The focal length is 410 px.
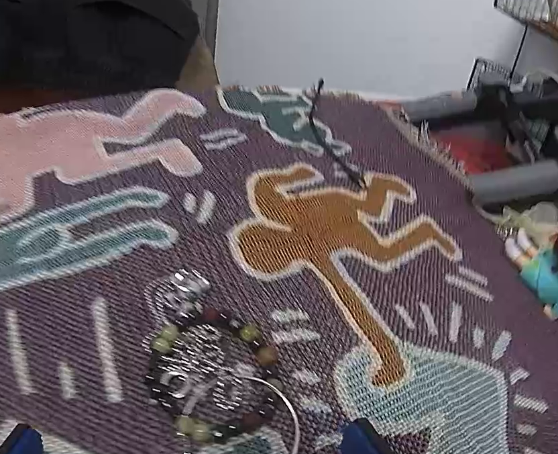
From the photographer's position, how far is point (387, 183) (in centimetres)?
35.6

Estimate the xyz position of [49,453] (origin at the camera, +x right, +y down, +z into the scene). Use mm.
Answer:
(-94, 93, 133)

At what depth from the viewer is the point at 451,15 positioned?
0.77m

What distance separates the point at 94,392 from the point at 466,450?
0.621ft

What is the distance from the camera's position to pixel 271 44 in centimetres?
135.1

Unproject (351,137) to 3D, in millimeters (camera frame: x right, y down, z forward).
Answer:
(77, -93, 416)

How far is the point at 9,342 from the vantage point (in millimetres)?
169

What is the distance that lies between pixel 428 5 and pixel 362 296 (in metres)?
0.85

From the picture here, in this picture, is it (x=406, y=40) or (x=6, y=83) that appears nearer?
(x=6, y=83)

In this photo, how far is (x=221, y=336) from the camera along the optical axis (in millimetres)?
195

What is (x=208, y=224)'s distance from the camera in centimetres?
26.5

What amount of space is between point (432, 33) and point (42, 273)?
92.7 centimetres

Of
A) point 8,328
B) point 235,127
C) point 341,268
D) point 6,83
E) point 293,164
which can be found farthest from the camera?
point 6,83

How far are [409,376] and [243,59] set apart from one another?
4.987 feet

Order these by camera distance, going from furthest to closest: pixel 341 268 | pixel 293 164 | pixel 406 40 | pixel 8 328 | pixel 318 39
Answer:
1. pixel 318 39
2. pixel 406 40
3. pixel 293 164
4. pixel 341 268
5. pixel 8 328

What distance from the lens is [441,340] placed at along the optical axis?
230 mm

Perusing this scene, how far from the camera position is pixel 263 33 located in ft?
4.47

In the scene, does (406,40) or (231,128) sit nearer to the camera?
(231,128)

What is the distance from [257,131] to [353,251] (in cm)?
16.1

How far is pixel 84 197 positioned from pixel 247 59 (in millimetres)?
1379

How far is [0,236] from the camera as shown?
22.3cm

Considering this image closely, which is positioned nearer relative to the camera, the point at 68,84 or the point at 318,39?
the point at 68,84

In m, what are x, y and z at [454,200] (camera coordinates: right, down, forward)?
(0.166, -0.031, 0.365)
